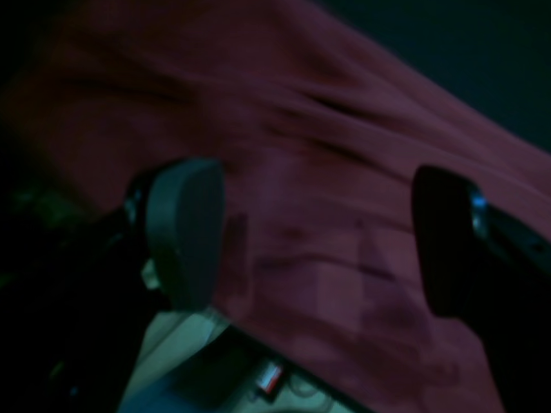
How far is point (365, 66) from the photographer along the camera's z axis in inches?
8.41

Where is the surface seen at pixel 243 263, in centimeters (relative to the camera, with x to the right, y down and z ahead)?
(-2.0, 3.7, 23.2)

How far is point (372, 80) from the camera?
0.212 metres

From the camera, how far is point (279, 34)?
0.230 meters

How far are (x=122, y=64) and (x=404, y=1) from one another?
0.630 ft

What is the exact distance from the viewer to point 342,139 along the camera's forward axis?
214mm

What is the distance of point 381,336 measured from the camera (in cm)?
20.6

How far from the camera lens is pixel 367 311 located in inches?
8.20

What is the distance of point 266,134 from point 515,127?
0.148 meters

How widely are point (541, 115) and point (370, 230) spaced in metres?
0.117

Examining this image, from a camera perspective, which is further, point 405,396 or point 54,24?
point 54,24

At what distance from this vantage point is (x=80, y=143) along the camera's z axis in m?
0.274

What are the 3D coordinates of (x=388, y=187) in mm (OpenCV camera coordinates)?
(69, -12, 207)

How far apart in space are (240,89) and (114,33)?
0.105m

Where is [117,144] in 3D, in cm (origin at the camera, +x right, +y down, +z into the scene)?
(-11.0, -4.3, 26.3)

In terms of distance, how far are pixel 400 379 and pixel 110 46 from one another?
29.4 cm

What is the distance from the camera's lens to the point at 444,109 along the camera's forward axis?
20.0cm

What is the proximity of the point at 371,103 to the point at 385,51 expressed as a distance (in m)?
0.033

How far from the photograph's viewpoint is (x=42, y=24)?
286 mm
